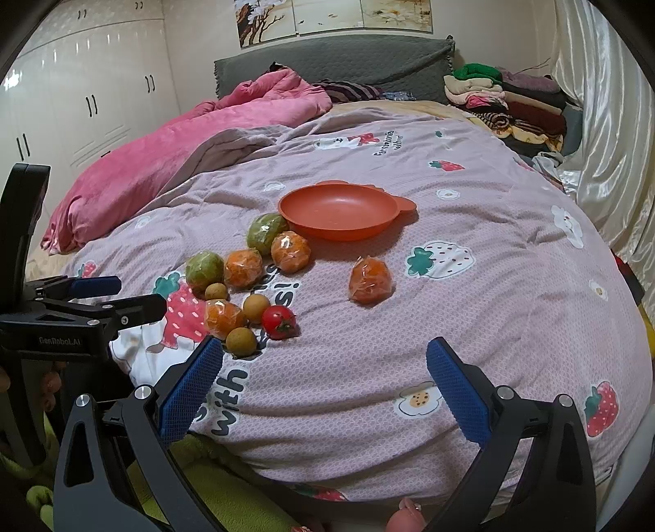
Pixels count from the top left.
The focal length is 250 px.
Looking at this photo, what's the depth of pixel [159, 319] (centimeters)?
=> Estimated at 14.6 cm.
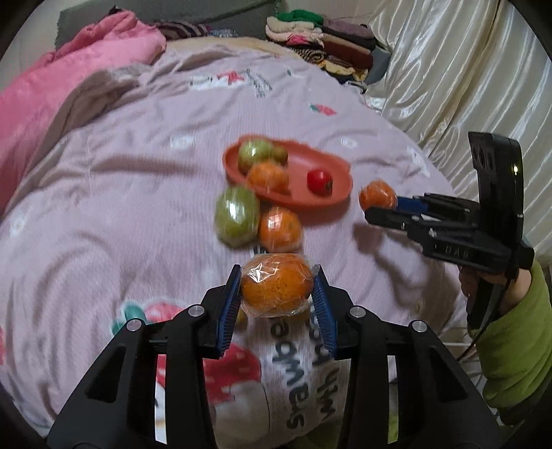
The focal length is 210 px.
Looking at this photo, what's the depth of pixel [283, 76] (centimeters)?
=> Estimated at 54.5 cm.
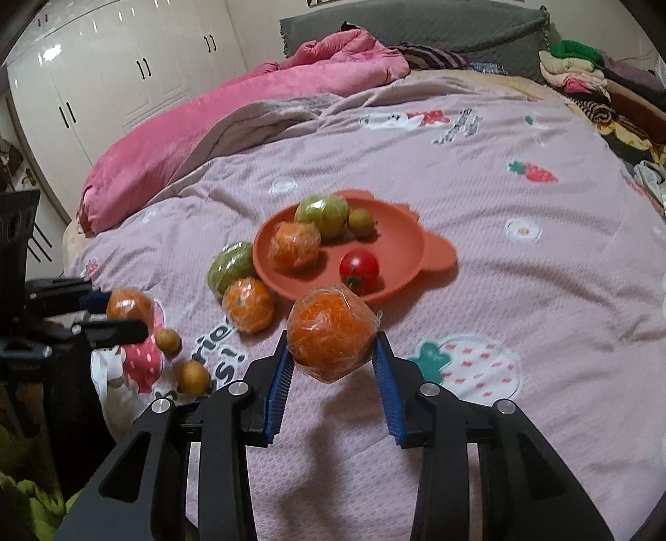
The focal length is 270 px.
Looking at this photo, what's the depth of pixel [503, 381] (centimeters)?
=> Estimated at 12.0 cm.
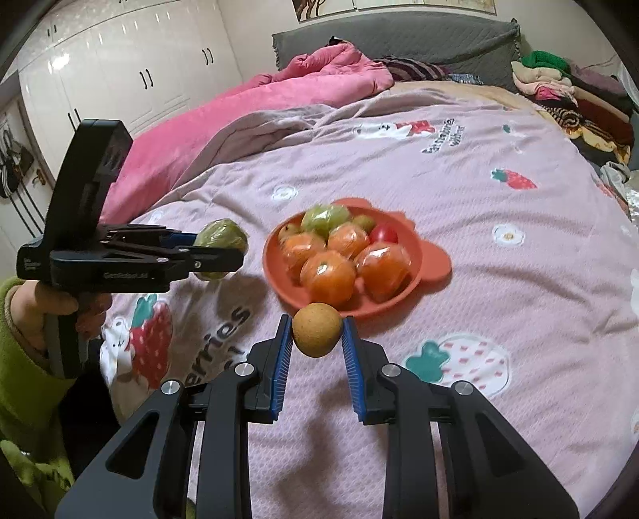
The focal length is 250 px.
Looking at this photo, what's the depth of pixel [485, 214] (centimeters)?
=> Estimated at 20.4 cm.
